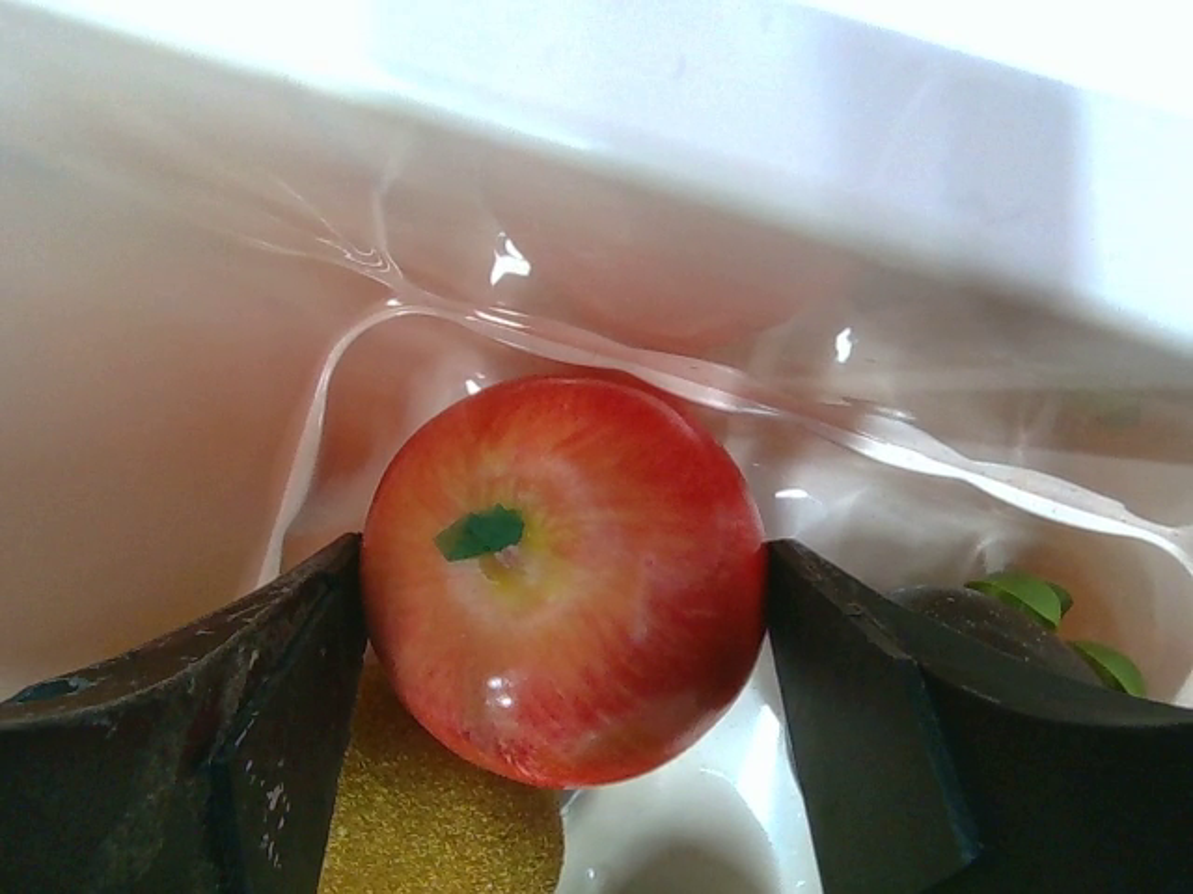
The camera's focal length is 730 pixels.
- Give your best guess for how wide the apple located at (560, 643) is. Round it.
- Around 7 cm
- How far does the apple located at (560, 643) lie from the point of view of this shot? Round it.
- Around 11 cm
